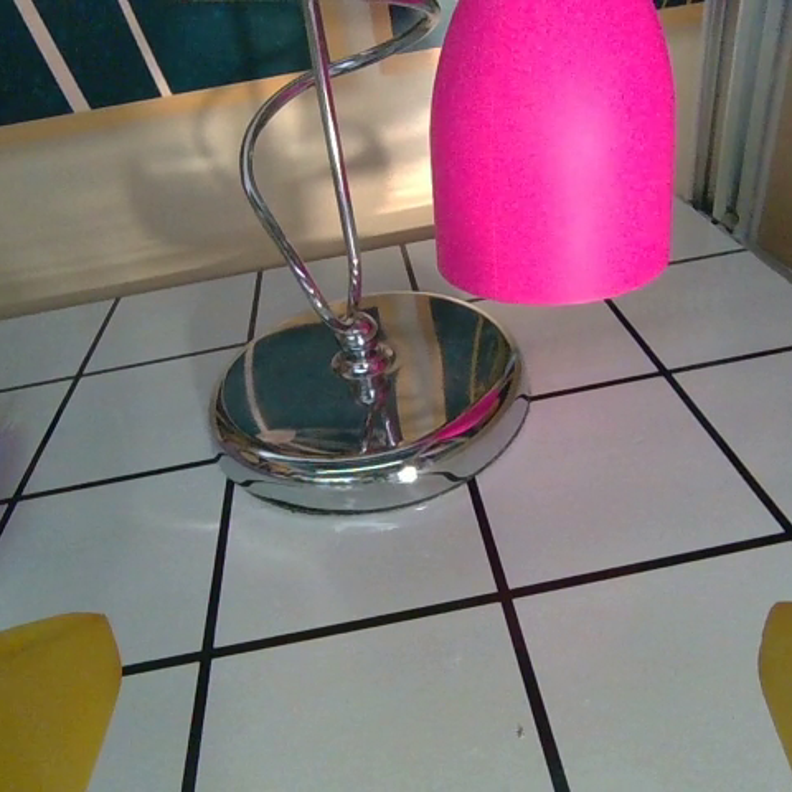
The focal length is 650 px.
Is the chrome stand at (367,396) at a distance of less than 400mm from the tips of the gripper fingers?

yes

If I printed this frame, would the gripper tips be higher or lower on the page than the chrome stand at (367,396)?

lower

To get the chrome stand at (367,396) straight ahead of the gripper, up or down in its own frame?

down

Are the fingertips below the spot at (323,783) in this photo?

no

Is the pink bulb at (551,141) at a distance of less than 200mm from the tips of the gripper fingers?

yes

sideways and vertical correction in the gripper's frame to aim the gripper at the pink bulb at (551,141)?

right 36mm; up 56mm

